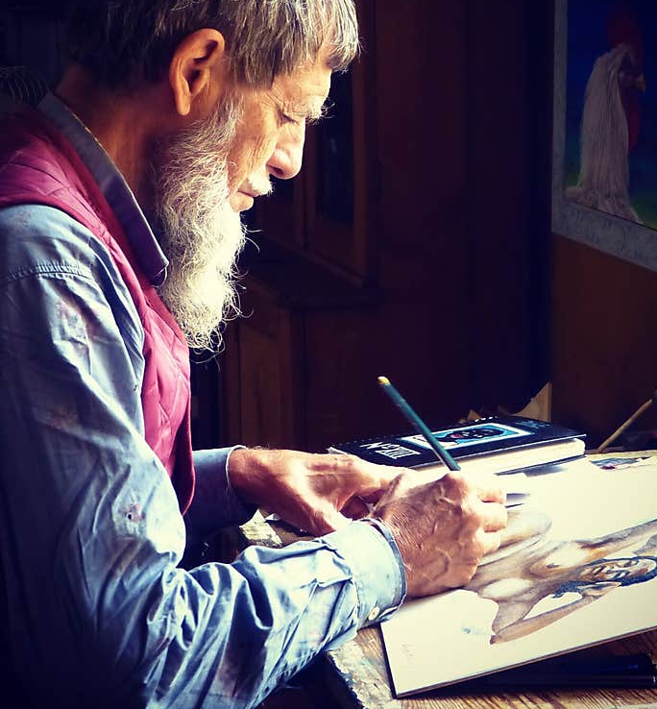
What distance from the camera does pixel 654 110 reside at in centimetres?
204

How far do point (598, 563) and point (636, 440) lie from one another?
58 cm

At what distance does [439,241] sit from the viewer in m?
2.70

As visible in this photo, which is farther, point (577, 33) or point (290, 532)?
point (577, 33)

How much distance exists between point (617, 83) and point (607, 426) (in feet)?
2.32

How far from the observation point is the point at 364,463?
4.66 ft

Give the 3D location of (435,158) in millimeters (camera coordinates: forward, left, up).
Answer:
(2654, -248, 455)

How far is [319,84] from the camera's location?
130cm

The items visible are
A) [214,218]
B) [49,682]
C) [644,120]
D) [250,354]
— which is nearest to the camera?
[49,682]

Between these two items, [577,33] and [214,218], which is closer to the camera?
[214,218]

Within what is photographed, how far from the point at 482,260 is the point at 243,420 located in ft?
3.05

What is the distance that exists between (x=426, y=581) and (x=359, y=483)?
0.25 m

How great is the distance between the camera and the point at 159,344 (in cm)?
119

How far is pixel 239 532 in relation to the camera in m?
1.45

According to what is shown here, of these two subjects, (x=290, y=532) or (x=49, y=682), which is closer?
(x=49, y=682)

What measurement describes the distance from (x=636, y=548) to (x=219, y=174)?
1.96 ft

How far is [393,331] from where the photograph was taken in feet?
8.99

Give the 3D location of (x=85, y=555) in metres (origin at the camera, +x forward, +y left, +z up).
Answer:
(0.93, 0.20, -0.16)

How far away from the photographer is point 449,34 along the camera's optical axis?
2.59m

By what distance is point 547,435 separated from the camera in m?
1.56

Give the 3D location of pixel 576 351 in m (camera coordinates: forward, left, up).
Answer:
(2.53, -0.54, 0.01)

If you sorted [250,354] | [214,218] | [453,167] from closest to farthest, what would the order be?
[214,218] → [453,167] → [250,354]

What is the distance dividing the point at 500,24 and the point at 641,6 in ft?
1.90
